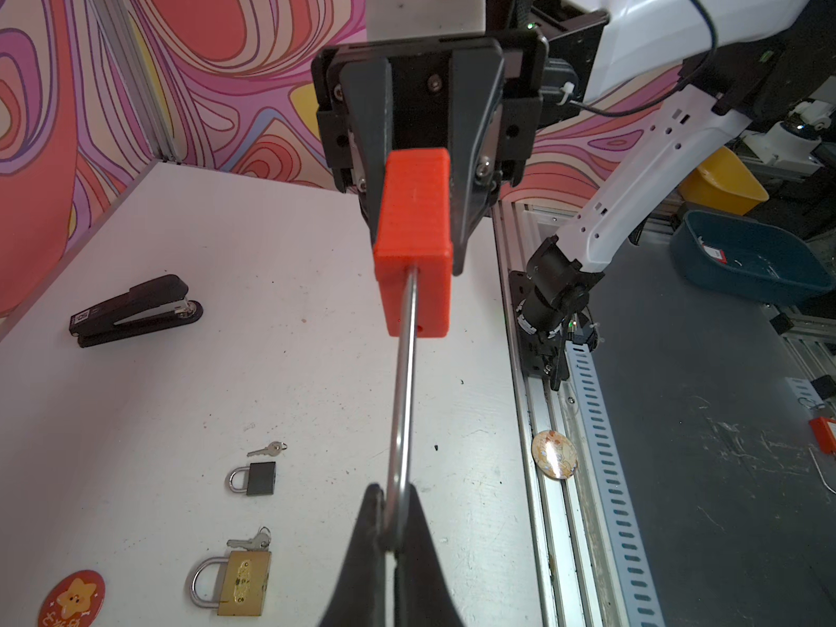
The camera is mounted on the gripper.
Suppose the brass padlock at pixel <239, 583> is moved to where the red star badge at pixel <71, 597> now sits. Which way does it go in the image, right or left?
Left.
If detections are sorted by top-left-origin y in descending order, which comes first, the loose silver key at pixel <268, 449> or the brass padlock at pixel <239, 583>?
The brass padlock.
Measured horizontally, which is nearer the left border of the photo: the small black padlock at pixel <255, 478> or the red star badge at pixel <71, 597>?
The red star badge.
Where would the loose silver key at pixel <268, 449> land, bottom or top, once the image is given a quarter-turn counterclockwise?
Bottom.
